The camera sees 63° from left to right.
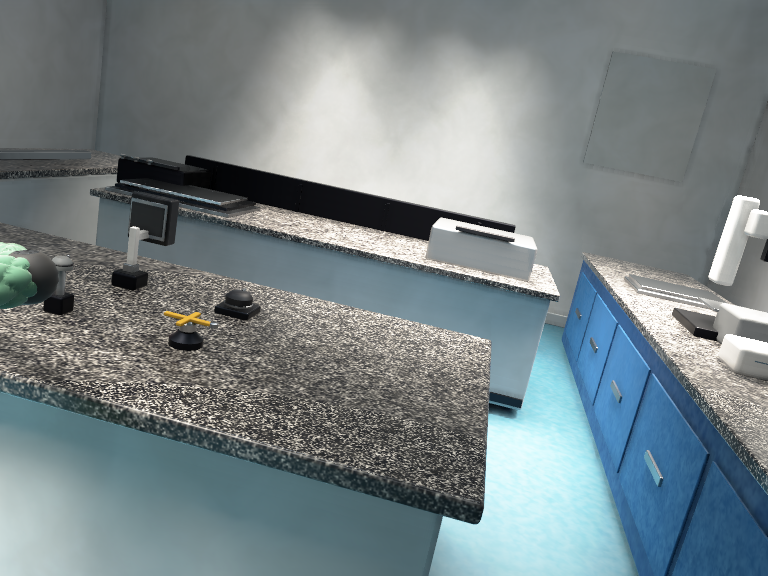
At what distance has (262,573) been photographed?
5.371ft

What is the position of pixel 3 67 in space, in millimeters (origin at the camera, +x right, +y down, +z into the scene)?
(-3224, -1869, 5337)

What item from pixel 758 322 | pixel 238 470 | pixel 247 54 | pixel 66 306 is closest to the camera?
pixel 238 470

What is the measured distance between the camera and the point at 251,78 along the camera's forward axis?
6.329 metres

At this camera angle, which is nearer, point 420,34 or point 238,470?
point 238,470

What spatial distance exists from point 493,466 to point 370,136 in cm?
392.4

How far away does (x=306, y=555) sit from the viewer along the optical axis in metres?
1.602

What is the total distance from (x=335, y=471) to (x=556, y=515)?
5.936 ft

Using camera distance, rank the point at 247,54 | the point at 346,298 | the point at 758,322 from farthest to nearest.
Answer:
the point at 247,54, the point at 346,298, the point at 758,322

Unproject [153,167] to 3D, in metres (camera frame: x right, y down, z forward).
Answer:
(-1.588, -0.830, 4.338)

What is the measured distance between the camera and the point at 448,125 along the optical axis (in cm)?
608.3

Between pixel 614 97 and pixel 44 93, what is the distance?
526.9 centimetres

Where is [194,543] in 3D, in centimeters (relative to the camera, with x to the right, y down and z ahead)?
(-49.8, 67.2, 165.6)

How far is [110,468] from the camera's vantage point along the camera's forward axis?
1654mm

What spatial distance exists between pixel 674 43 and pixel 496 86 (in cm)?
158.1

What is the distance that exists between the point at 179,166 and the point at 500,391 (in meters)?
2.750

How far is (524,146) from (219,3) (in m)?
3.317

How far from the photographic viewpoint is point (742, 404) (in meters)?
2.193

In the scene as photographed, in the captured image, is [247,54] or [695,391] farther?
[247,54]

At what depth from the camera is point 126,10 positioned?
641.4cm

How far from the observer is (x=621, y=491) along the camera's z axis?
9.569 ft

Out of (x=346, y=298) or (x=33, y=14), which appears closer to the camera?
(x=346, y=298)

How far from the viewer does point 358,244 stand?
3.941 metres
